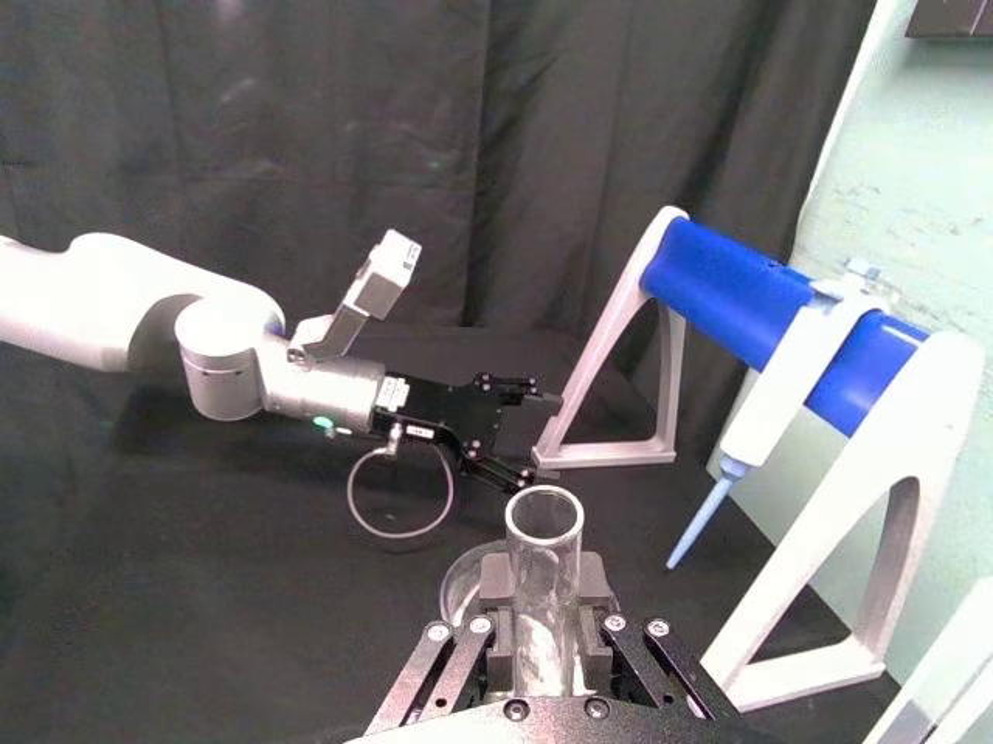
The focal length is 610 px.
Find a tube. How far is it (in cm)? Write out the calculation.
Pixel: (543, 512)
Endpoints: (514, 590), (577, 590)
Span in pixels = 577 - 514 = 63 px
Real span ≈ 1.6 cm
Distance = focal length × real span / span in pixels = 610 × 1.6 / 63 = 15.5 cm
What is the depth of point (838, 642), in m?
0.49
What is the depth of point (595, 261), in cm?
93.2
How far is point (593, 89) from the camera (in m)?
0.81
